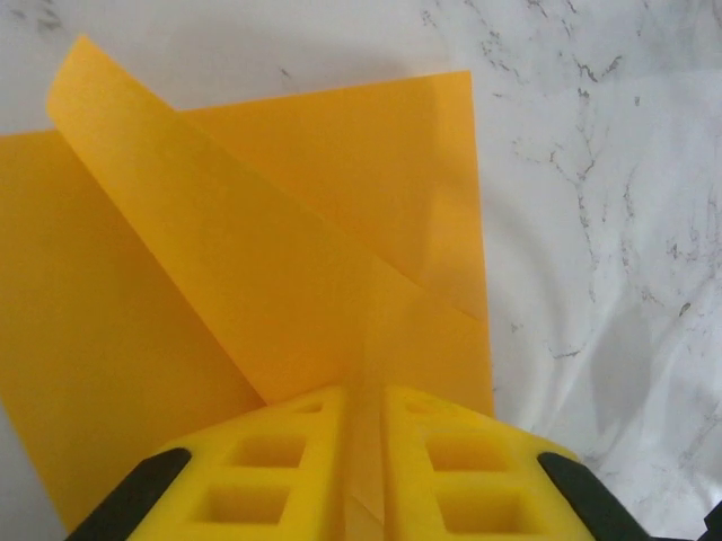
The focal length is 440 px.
Of the two, the point at (200, 263) and the point at (521, 182), which is closest to the camera? point at (200, 263)
I want to know how far the paper located at (282, 259) is from the point at (149, 244). (Unit: centimeters) Just the number. 2.1
Estimate the camera's range to the point at (29, 511). (Unit: centimeters) Just the number. 6.1
Need depth of the point at (229, 52) from the camera. (Unit: centimeters) Just the number. 6.8
How far back from the lens is the paper located at (282, 259), in centimeters? Just the number. 7.5
